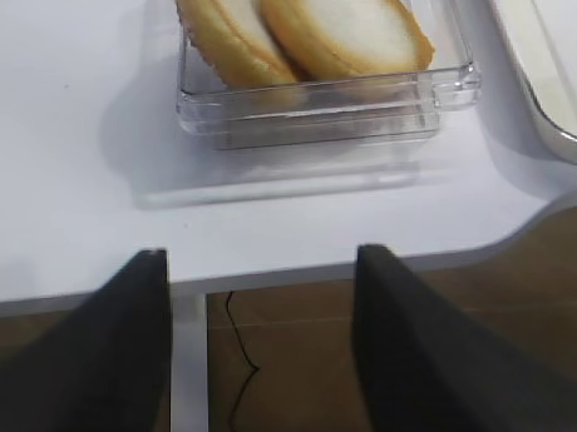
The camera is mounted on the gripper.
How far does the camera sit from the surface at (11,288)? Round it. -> Depth: 28 cm.
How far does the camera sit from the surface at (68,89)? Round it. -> Depth: 35 cm.
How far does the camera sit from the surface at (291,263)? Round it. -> Depth: 29 cm.
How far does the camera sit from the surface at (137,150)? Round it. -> Depth: 32 cm.
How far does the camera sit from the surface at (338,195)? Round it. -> Depth: 31 cm.
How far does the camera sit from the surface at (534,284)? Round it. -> Depth: 114 cm.
